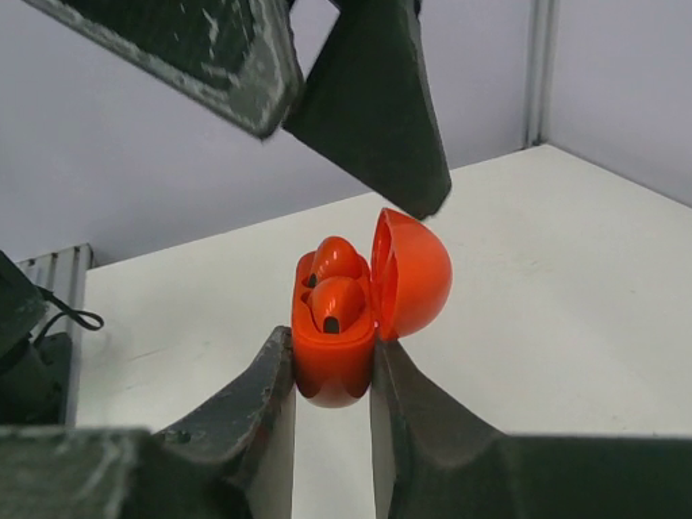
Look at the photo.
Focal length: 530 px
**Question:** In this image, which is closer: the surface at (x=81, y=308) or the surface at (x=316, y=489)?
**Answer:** The surface at (x=316, y=489).

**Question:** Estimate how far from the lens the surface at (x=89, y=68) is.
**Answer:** 62.9 cm.

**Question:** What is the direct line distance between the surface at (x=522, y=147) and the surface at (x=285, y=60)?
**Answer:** 89.0 cm.

